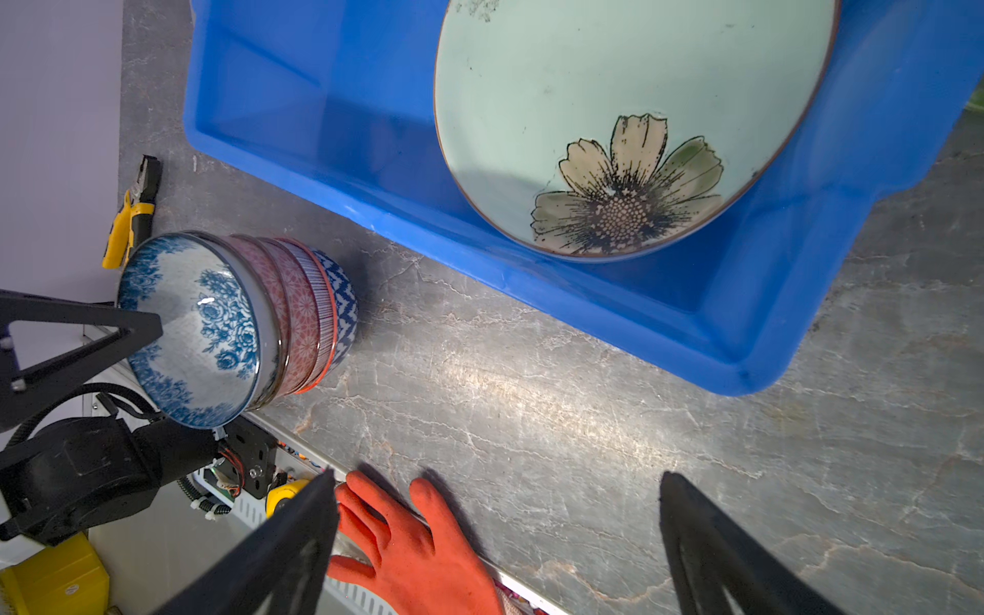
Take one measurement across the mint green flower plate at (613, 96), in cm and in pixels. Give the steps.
Physical span ≈ 18.3 cm
Edge pixels: (437, 130), (792, 130)
Span in pixels = 792 − 437 = 355 px
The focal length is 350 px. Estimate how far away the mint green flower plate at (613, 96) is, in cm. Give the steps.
Depth = focal length × physical span / span in pixels = 350 × 18.3 / 355 = 18.0 cm
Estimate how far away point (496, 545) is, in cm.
28.1
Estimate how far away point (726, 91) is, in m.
0.171
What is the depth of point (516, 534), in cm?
27.3
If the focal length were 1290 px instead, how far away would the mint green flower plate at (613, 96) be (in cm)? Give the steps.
Depth = focal length × physical span / span in pixels = 1290 × 18.3 / 355 = 66.5 cm
